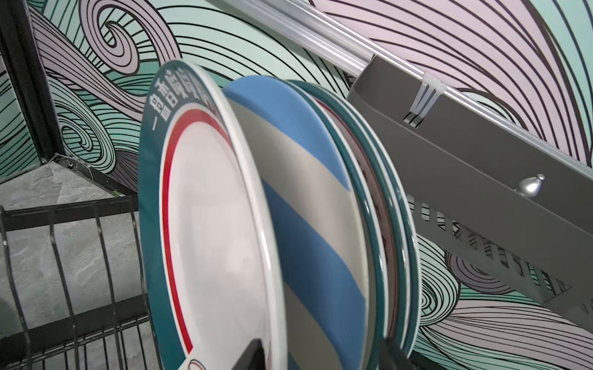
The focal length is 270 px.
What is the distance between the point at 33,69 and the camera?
1.551 ft

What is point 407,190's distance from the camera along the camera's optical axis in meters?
0.174

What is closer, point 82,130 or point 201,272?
point 201,272

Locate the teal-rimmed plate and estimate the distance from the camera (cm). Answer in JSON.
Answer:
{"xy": [208, 232], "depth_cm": 17.1}

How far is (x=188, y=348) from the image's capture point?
7.73 inches

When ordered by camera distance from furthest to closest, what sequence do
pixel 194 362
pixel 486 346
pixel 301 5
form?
1. pixel 486 346
2. pixel 301 5
3. pixel 194 362

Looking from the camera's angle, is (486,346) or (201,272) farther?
(486,346)

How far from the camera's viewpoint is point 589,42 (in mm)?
213

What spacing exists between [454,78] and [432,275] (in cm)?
28.2

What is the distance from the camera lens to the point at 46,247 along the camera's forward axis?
1.399 ft

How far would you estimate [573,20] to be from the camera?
0.694 feet

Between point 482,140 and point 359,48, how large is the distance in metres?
0.145

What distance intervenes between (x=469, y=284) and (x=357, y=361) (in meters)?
0.392

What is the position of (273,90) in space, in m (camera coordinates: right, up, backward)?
(-0.010, 0.041, -0.131)

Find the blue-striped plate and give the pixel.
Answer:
[312, 232]

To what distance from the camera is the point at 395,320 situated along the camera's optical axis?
0.350 feet

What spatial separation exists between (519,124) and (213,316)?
1.084 feet

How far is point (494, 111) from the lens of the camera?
0.872 ft

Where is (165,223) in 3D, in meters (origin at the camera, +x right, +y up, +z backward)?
(-0.093, -0.027, -0.202)
